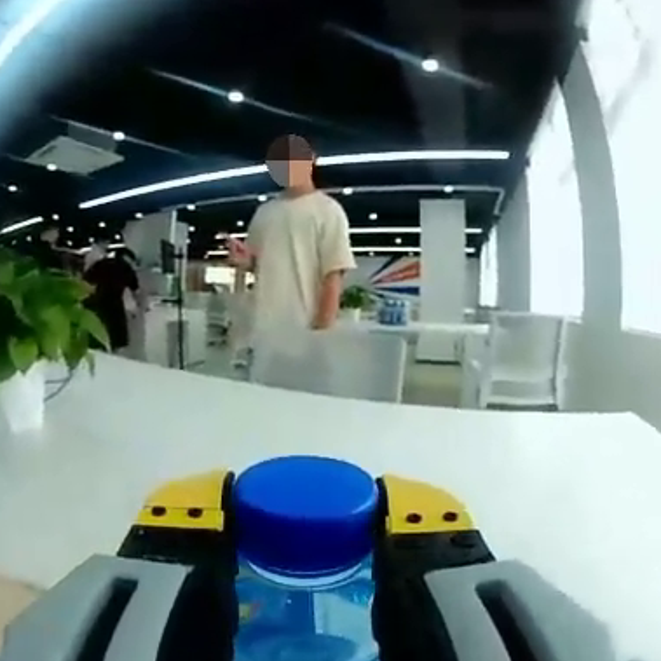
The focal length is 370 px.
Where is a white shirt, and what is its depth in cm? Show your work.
Position in the image: (297, 232)
Edge pixels: (254, 265), (352, 259)
Apparent span = sqrt((352 - 254)**2 + (265 - 259)**2) = 98 px
Real span ~ 40.9 cm
Distance = focal length * real span / apparent span = 370 * 40.9 / 98 = 154.4 cm
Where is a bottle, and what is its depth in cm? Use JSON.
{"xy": [304, 511], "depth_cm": 7.8}
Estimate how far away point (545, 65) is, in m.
2.200
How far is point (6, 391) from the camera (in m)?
0.448
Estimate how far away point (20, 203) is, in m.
4.365
